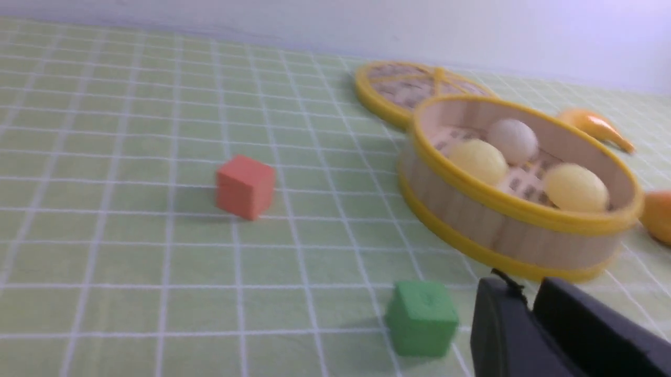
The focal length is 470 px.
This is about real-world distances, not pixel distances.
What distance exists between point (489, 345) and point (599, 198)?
377mm

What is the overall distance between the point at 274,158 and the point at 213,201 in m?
0.09

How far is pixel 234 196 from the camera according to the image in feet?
1.22

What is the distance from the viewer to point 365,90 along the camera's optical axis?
60.6 cm

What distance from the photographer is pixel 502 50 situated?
2.705 feet

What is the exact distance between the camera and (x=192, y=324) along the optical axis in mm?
290

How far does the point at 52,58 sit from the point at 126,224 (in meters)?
0.31

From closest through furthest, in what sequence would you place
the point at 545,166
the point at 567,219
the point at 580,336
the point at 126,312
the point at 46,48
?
the point at 580,336
the point at 126,312
the point at 567,219
the point at 545,166
the point at 46,48

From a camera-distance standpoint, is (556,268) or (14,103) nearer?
(556,268)

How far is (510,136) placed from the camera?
497 millimetres

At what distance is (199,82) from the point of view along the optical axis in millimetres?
570

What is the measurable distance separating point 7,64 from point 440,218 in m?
0.48

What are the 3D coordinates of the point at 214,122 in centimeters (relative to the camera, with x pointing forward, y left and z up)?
(50.0, 13.0, 7.6)

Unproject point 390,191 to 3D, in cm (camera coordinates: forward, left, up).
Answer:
(45.9, -5.0, 0.3)

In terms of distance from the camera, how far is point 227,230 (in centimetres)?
36.6

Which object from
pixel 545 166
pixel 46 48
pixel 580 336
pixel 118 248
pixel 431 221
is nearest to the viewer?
pixel 580 336

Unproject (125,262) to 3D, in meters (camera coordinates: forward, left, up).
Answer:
(0.319, 0.143, -0.046)

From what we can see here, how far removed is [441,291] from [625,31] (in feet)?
2.60

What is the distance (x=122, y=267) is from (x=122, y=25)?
476 mm

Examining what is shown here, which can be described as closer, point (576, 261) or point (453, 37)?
point (576, 261)

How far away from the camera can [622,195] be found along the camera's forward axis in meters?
0.45

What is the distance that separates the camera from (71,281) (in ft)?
0.97

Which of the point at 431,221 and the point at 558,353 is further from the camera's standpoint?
the point at 431,221
